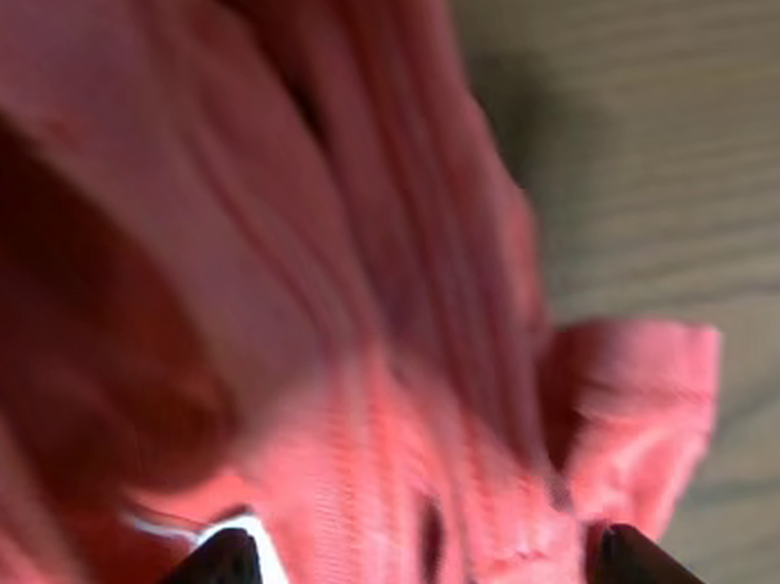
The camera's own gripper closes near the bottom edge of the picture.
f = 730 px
To grab the cloth seen at [120, 268], do I steer left or right?
a: left
b: right
a
From the camera's perspective on the wrist, up or down to point at the cloth seen at [120, 268]?
a: up
b: down
a
If the hand keeps moving straight where it points, how far until the fingertips are level with the cloth seen at [120, 268]?
a: 1 cm
b: 3 cm
b
